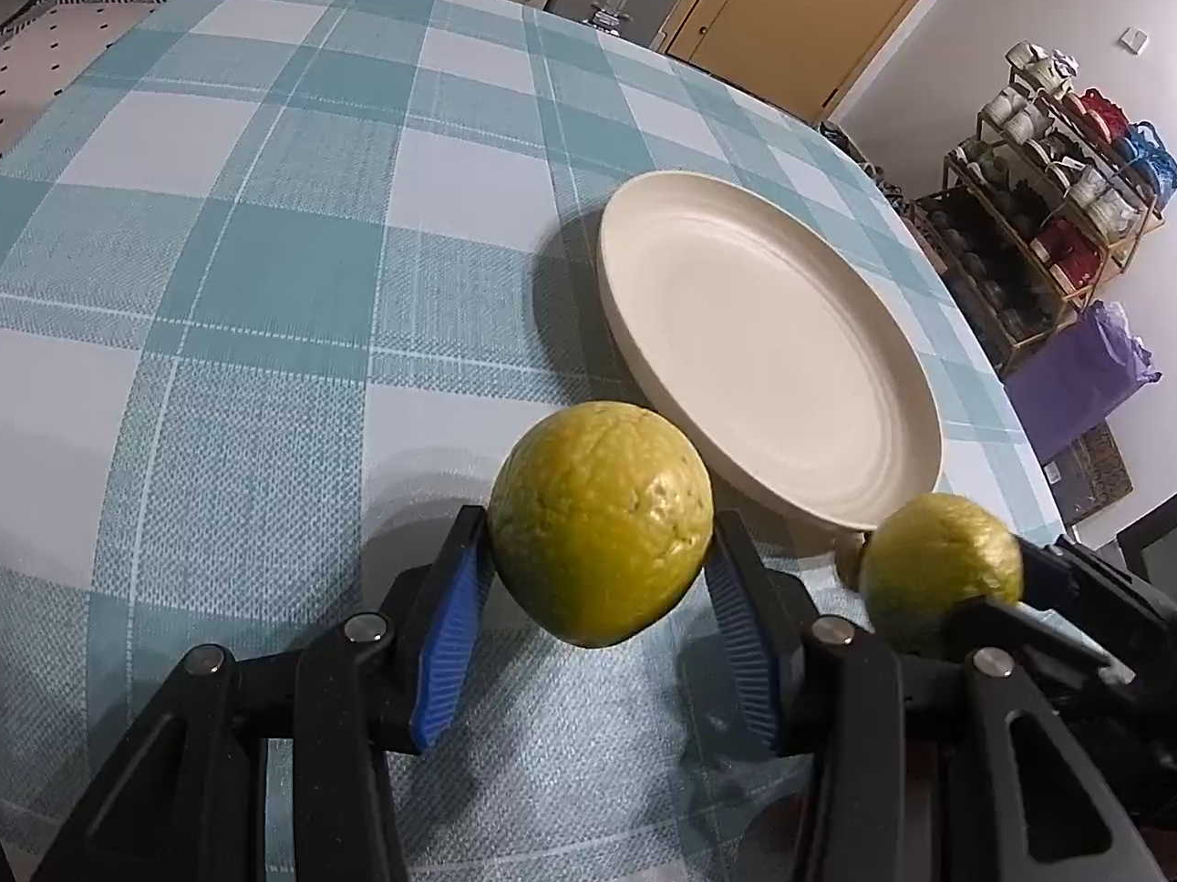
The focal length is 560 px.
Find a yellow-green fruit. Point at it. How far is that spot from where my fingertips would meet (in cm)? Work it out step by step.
Where the fingertips would meet: pixel (598, 521), depth: about 13.1 cm
Yellow-green fruit: pixel (602, 497), depth: about 10.2 cm
Forward = object depth - fingertip depth = 10.2 - 13.1 = -2.9 cm
Right of the fingertips: about 0.1 cm
Down from the fingertips: about -1.2 cm
Straight-line distance = sqrt(forward^2 + right^2 + down^2) = sqrt((-2.9)^2 + 0.1^2 + (-1.2)^2) = 3.1 cm
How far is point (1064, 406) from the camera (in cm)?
112.2
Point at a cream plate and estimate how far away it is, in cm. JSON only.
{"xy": [748, 333], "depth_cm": 25.3}
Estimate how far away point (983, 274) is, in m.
1.41
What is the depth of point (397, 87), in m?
0.26
